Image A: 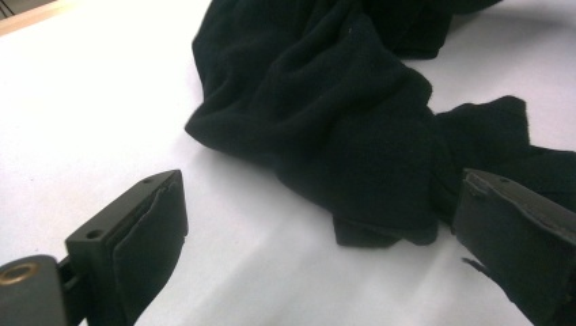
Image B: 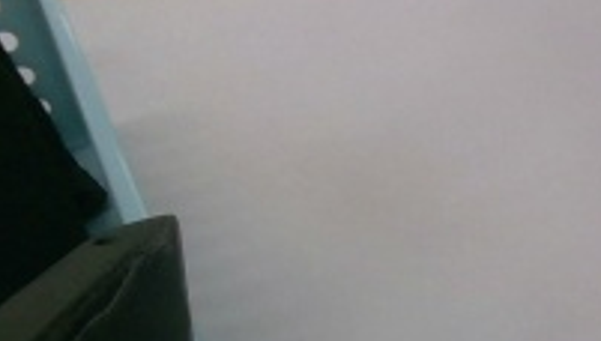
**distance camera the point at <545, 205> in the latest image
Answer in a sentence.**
Its depth is about 25.7 centimeters.

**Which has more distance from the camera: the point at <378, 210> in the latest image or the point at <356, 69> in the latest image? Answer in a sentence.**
The point at <356, 69> in the latest image is further away.

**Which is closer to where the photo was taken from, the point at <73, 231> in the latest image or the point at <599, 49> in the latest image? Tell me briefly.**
The point at <73, 231> in the latest image, I think.

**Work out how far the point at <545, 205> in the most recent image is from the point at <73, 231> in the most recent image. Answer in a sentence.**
I'd say 17.8 centimeters.

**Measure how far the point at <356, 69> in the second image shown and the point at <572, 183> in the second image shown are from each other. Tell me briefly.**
Straight line: 13.1 centimeters.

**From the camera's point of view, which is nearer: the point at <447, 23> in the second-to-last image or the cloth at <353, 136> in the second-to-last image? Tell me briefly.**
Should be the cloth at <353, 136> in the second-to-last image.

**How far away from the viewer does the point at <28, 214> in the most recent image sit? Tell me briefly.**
23.8 centimeters from the camera.

